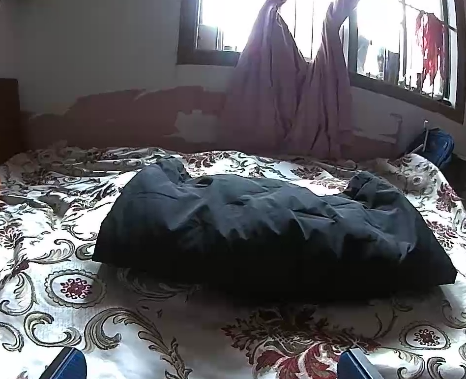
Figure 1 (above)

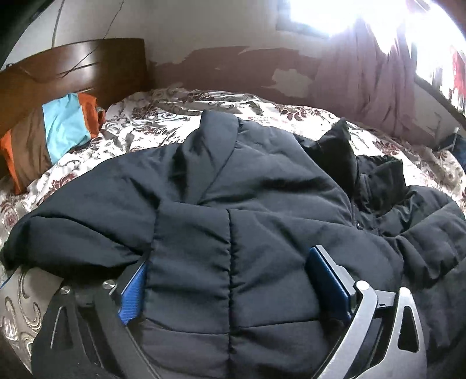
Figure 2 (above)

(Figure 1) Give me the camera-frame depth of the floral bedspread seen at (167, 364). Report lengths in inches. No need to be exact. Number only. 10
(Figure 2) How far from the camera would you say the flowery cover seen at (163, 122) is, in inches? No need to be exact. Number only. 23
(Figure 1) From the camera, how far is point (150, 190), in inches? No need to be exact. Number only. 16
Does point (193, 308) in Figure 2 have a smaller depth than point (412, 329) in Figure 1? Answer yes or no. yes
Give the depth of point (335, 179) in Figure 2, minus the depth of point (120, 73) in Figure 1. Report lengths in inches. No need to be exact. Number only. -46
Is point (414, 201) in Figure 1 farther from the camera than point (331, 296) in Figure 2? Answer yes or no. yes
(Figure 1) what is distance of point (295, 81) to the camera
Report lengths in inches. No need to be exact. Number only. 56
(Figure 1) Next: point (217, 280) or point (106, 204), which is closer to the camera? point (217, 280)
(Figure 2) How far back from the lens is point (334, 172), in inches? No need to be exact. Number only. 9
